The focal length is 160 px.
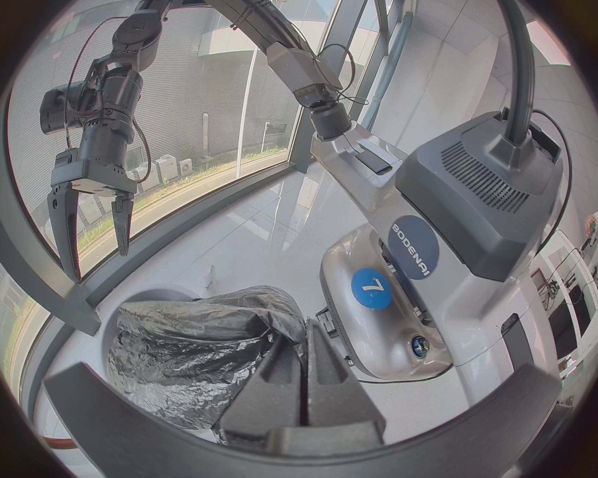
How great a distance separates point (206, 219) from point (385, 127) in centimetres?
317.4

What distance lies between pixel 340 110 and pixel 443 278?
1.153ft

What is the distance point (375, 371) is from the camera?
23.4cm

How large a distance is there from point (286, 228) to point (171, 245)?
481mm

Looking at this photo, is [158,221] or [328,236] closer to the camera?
[158,221]

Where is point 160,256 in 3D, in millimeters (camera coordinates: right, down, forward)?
(-483, 61, 457)

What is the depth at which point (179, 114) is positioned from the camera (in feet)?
1.207

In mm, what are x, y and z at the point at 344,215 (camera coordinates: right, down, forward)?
(271, -139, 935)

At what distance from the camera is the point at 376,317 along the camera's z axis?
27.9 centimetres

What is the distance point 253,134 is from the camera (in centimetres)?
74.4

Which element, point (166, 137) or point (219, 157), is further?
point (219, 157)

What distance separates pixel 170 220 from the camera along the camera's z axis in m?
0.510

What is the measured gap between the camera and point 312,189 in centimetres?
106.6

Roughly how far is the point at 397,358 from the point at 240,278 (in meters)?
0.481

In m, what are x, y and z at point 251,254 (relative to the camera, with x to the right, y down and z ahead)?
(-0.176, 0.055, 0.590)

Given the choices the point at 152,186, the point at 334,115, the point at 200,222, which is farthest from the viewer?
the point at 200,222

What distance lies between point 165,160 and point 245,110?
0.427 metres

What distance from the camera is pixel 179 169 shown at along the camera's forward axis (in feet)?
1.594

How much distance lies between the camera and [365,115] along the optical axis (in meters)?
2.225

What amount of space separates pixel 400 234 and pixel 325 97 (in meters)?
0.291

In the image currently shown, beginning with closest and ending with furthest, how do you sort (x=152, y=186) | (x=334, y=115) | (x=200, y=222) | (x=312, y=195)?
1. (x=334, y=115)
2. (x=152, y=186)
3. (x=200, y=222)
4. (x=312, y=195)

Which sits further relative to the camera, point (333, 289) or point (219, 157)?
point (219, 157)

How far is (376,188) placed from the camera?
23.7 centimetres
